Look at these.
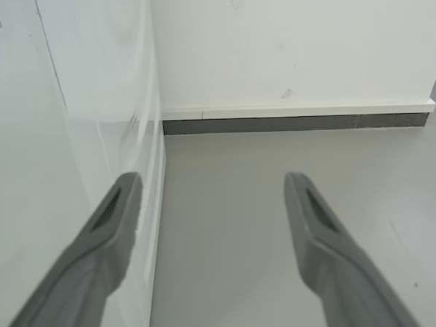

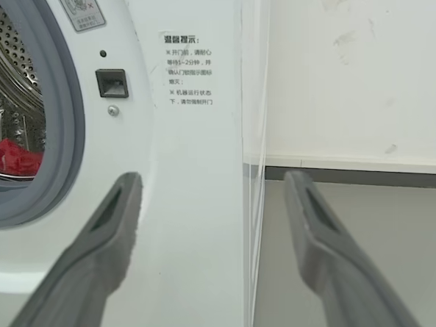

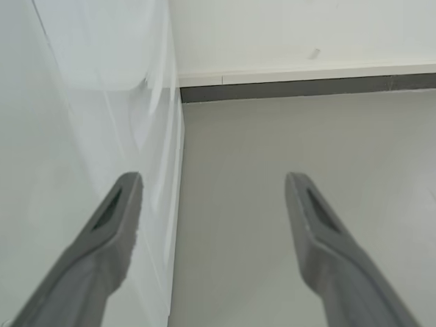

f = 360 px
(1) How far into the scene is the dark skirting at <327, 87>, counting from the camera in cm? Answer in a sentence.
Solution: The estimated depth of the dark skirting at <327, 87> from the camera is 87.0 cm.
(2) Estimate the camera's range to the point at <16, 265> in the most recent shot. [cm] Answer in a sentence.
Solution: The camera is separated from the point at <16, 265> in the most recent shot by 29.7 cm.
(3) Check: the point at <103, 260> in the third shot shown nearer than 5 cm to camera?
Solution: No
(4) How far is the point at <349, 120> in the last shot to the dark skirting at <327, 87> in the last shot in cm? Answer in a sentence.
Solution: distance from the point at <349, 120> in the last shot to the dark skirting at <327, 87> in the last shot is roughly 10.8 cm
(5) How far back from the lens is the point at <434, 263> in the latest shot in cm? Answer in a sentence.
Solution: As far as I can tell, the point at <434, 263> in the latest shot is 54.7 cm from the camera.
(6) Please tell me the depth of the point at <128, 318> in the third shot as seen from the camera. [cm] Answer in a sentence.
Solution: Measured from the camera, the point at <128, 318> in the third shot is 37.5 cm away.
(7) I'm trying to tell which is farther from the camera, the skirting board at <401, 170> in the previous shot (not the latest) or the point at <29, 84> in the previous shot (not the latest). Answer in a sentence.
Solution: Of the pair the skirting board at <401, 170> in the previous shot (not the latest) and the point at <29, 84> in the previous shot (not the latest), the one farther out is the skirting board at <401, 170> in the previous shot (not the latest).
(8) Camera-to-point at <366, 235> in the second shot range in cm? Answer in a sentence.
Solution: Relative to the camera, the point at <366, 235> in the second shot sits at a depth of 80.0 cm.
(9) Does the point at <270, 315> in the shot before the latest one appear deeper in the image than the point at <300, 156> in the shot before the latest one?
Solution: No
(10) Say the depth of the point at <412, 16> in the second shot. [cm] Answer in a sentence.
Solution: The point at <412, 16> in the second shot appears at a camera distance of 73.4 cm.
